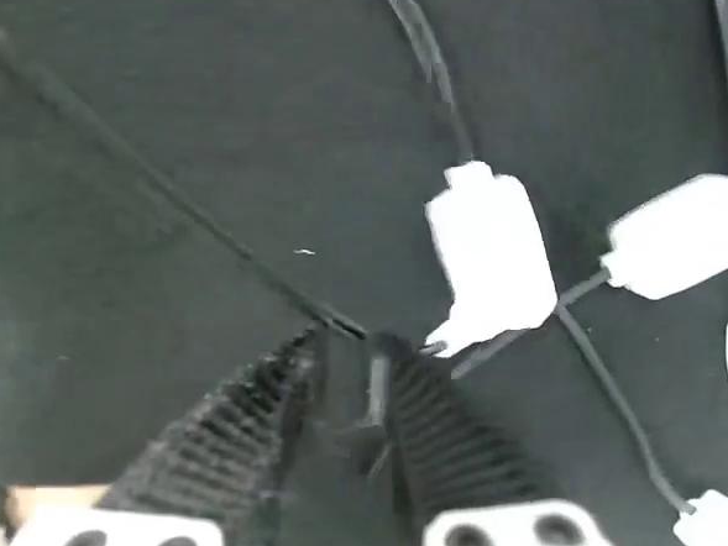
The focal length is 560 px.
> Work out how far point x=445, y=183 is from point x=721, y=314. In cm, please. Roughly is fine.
approximately 14 centimeters
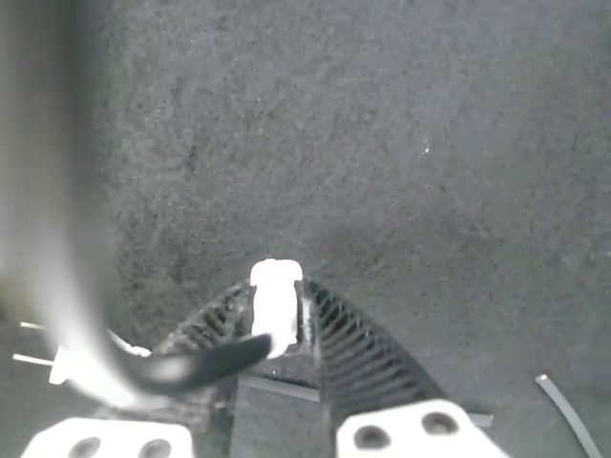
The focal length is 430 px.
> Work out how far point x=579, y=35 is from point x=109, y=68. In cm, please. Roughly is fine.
approximately 16 centimeters
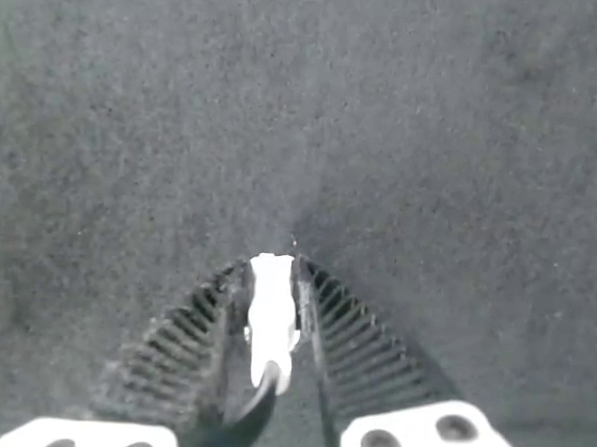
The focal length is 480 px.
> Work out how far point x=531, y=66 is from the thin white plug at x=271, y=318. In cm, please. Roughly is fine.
approximately 9 centimeters
